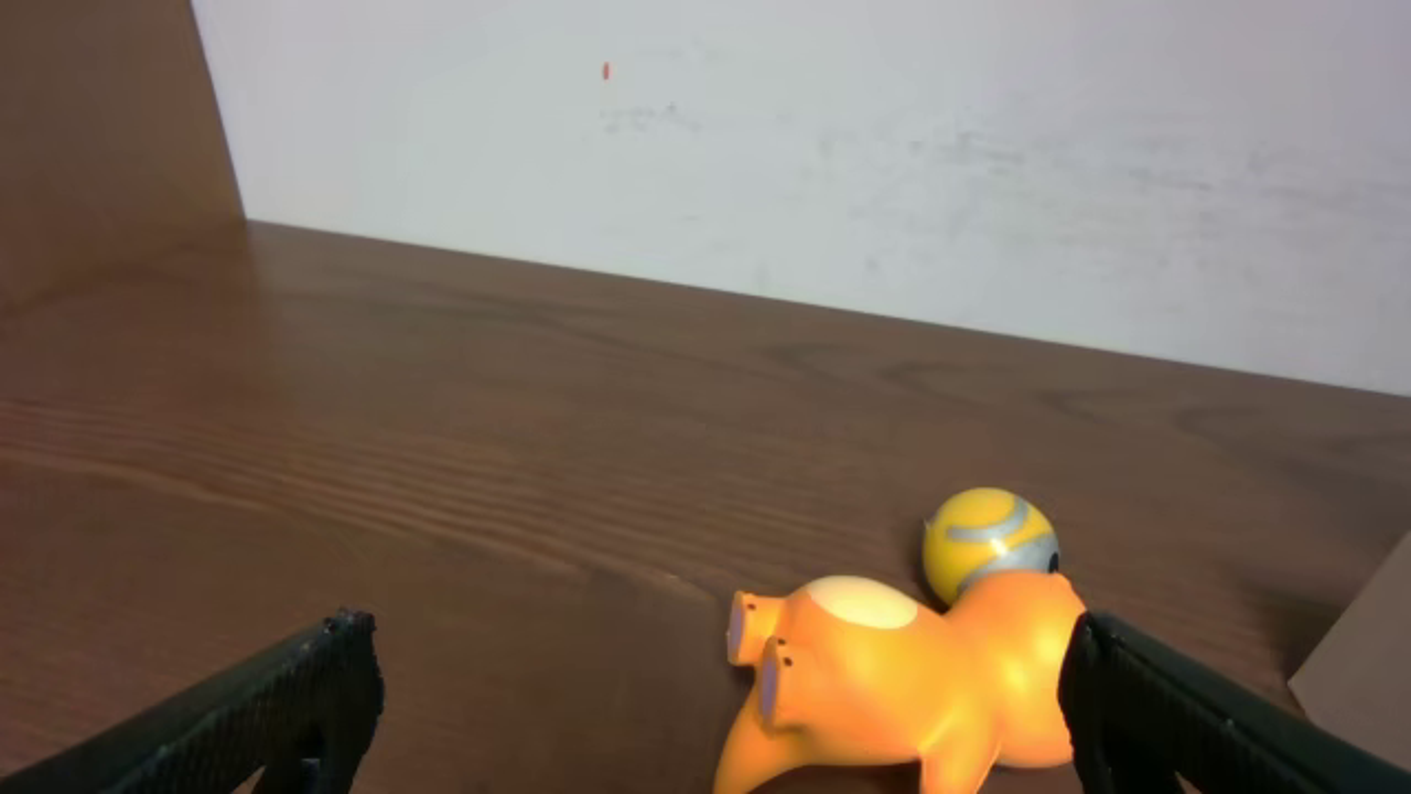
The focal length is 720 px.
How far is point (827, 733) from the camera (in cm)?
21.7
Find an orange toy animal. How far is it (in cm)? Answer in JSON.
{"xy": [894, 684], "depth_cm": 22.0}
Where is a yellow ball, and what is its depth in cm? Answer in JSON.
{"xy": [993, 537], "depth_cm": 29.9}
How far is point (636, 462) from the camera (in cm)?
40.7
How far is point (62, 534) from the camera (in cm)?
32.1
